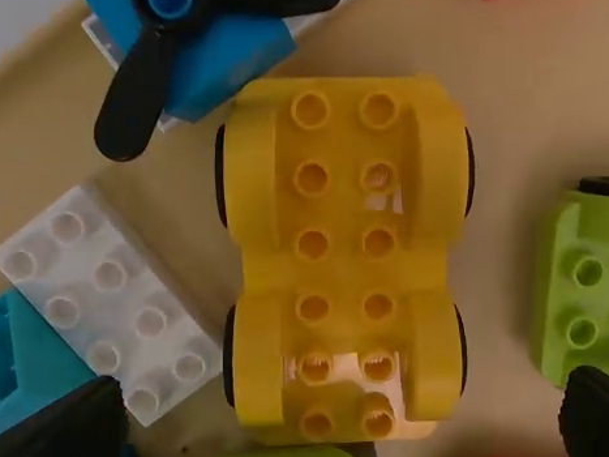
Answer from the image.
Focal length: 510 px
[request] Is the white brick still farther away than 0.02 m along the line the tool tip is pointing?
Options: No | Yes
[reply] Yes
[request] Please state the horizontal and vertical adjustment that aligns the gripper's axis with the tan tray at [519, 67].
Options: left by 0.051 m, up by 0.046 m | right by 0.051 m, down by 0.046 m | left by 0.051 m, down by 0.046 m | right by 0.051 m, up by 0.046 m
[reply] right by 0.051 m, up by 0.046 m
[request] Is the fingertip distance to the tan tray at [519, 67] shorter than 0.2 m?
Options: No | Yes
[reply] Yes
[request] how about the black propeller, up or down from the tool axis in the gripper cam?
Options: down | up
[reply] up
